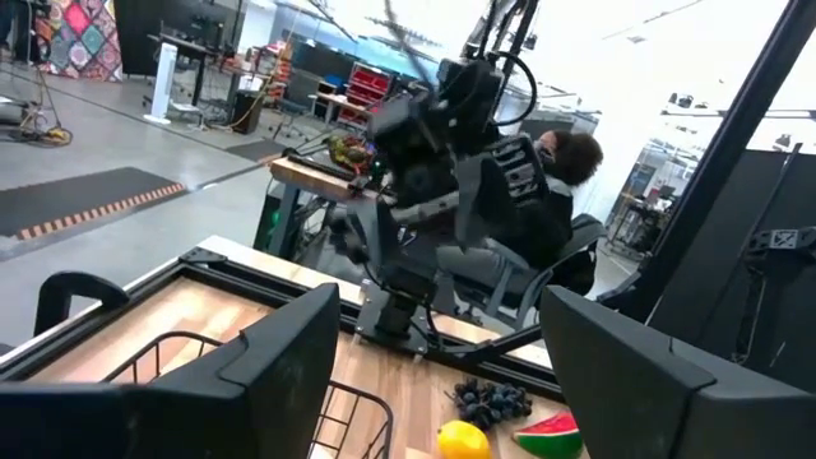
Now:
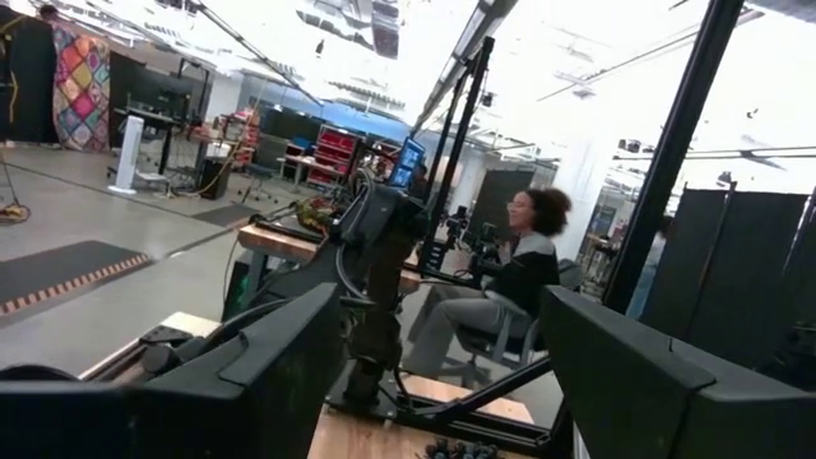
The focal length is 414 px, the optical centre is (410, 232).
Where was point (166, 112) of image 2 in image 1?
[199, 41]
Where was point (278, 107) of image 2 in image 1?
[311, 42]
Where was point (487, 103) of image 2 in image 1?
[530, 46]
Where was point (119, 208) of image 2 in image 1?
[154, 137]
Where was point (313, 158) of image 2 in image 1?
[344, 97]
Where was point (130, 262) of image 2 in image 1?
[166, 190]
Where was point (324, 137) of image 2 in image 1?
[357, 75]
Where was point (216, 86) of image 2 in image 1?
[248, 15]
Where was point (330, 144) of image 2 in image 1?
[363, 83]
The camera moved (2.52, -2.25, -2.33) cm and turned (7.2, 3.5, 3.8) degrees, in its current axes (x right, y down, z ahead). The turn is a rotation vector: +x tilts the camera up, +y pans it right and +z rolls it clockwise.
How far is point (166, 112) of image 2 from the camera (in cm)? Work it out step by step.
Same point in image 1: (199, 41)
Lens distortion: small
Without the rotation = (199, 41) rotated by (-7.2, -3.5, -3.8) degrees = (166, 110)
Disparity in y = 110 - 112 = -2 px, too small to triangulate
Depth ≈ 512.3 cm
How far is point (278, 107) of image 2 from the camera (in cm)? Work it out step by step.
Same point in image 1: (311, 42)
Lens distortion: small
Without the rotation = (311, 42) rotated by (-7.2, -3.5, -3.8) degrees = (279, 107)
Disparity in x = 279 - 278 = 1 px, too small to triangulate
Depth ≈ 529.3 cm
